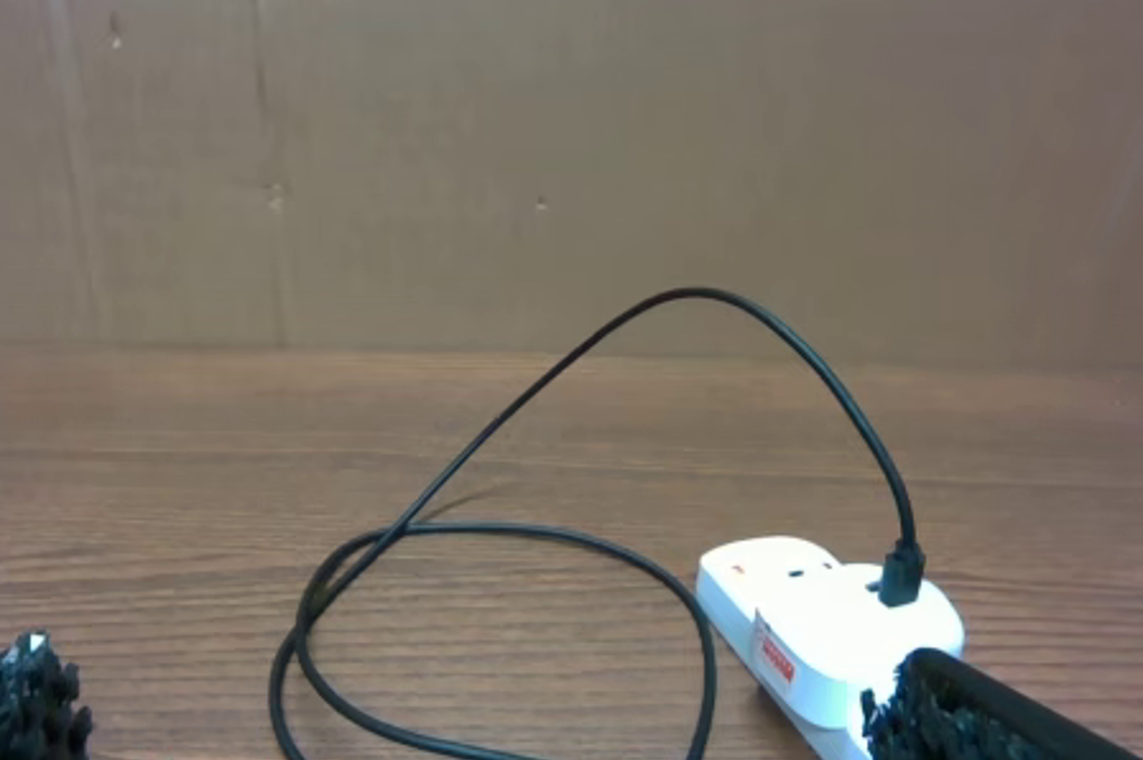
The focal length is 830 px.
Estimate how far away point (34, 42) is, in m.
0.555
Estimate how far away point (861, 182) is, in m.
0.574
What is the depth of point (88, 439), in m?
0.511
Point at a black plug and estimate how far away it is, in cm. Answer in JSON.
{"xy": [904, 562], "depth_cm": 28.6}
